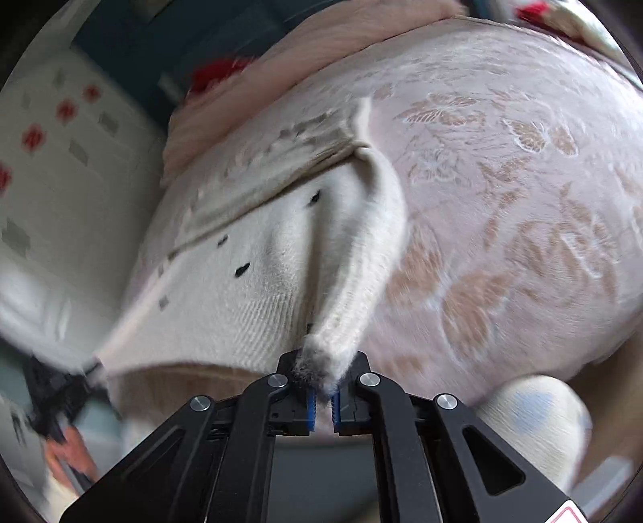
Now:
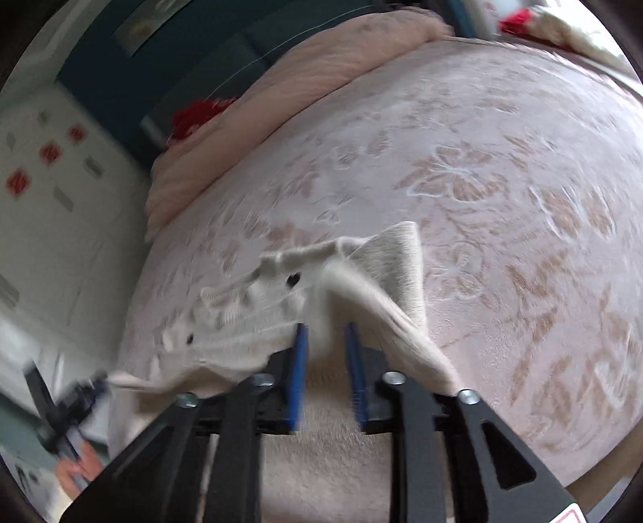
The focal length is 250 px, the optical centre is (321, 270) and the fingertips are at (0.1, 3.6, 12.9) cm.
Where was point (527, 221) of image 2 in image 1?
[497, 138]
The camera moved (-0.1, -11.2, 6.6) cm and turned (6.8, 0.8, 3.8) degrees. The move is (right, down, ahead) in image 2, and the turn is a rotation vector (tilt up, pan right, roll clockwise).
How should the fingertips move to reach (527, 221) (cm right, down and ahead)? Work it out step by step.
Match in image 1: (497, 138)
Lens distortion: too large to triangulate
Depth ≈ 20.2 cm
Right of the camera ≈ 22.7 cm
Down from the camera ≈ -5.5 cm
From the fingertips = (right, down, depth) − fingertips = (22.7, -5.5, 20.2) − (0.1, 3.6, 12.9) = (22.6, -9.1, 7.3) cm
Would closing now pinch that exact spot? no
